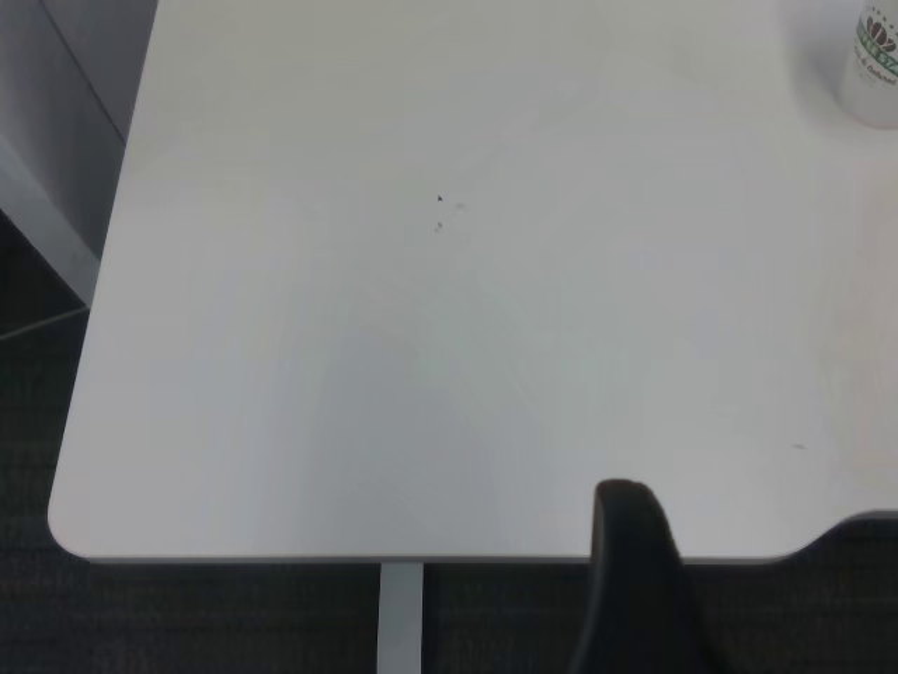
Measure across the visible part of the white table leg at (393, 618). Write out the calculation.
Physical size ≈ 6.2 cm
Edges: (379, 618), (421, 619)
Apparent size = √((421 − 379)² + (619 − 618)²) = 42 px
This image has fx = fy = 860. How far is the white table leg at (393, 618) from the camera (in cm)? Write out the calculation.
Depth = focal length × physical size ÷ apparent size = 860 × 6.2 ÷ 42 = 127.0 cm
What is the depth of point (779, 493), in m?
0.487
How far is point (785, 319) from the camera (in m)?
0.532
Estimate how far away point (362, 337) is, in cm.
54.1
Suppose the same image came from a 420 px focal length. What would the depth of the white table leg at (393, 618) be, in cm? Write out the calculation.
Depth = focal length × physical size ÷ apparent size = 420 × 6.2 ÷ 42 = 62.0 cm
